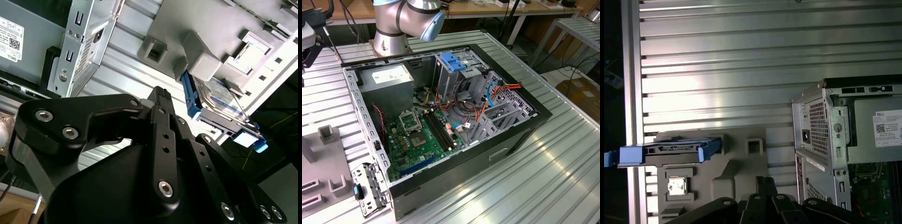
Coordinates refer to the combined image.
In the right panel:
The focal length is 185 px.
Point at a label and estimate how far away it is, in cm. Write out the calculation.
Position in the image: (888, 128)
Endpoints: (887, 110), (889, 146)
Span in the image = sqrt((889 - 887)^2 + (146 - 110)^2) = 36 px
Real span: about 4.3 cm
Distance = focal length * real span / span in the image = 185 * 4.3 / 36 = 22.1 cm
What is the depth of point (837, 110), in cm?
20.5
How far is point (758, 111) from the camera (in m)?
0.376
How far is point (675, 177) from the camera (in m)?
0.348
